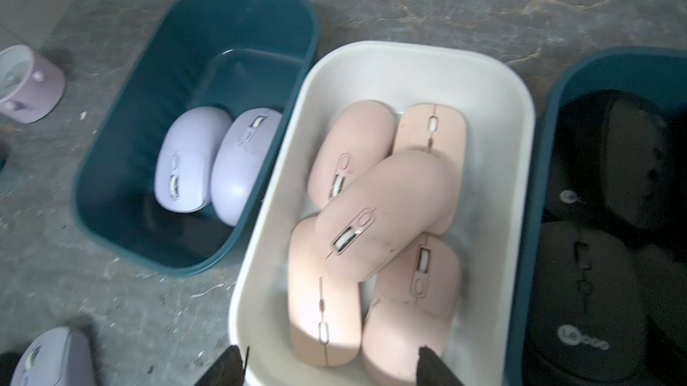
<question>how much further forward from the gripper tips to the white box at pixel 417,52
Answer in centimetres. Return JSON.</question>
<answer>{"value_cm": 16.1}</answer>
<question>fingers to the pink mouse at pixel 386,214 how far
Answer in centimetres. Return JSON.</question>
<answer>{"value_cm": 9.7}</answer>
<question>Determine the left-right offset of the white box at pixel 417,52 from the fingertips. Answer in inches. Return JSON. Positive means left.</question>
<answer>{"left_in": -2.4}</answer>
